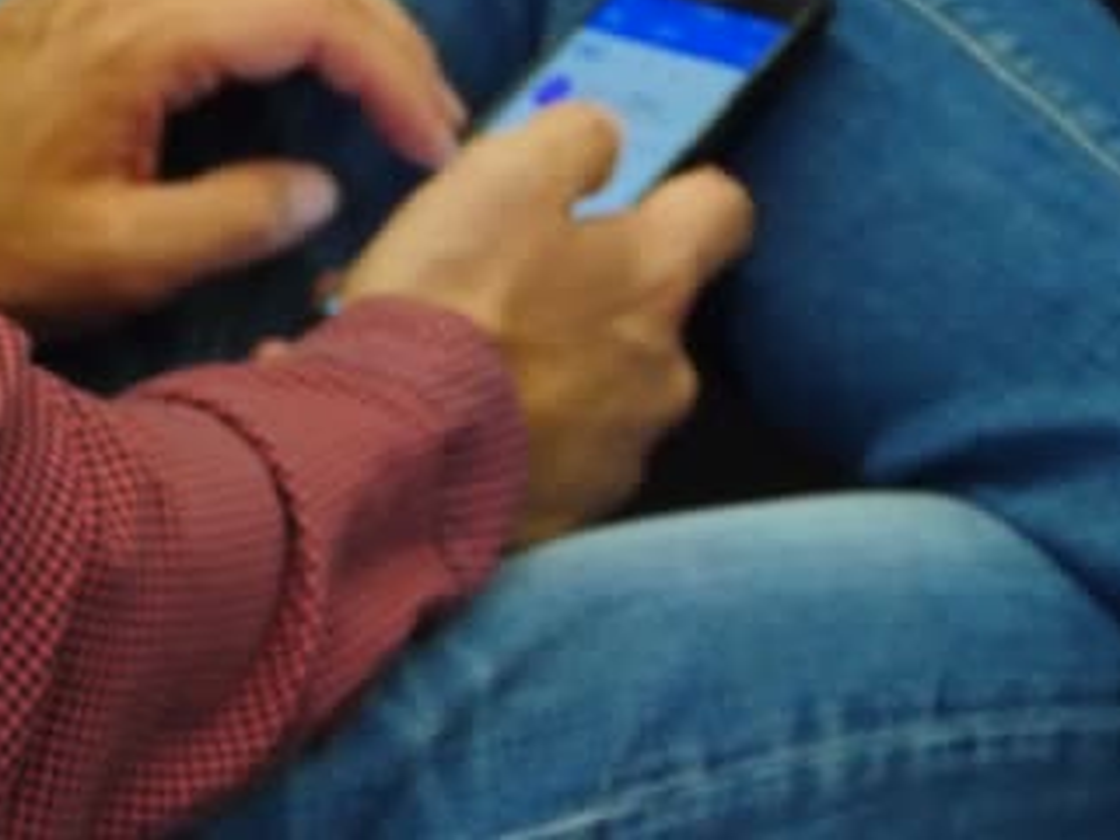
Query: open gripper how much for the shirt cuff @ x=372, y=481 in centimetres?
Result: ~10.5 cm
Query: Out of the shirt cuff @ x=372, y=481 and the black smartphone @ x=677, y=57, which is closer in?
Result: the shirt cuff
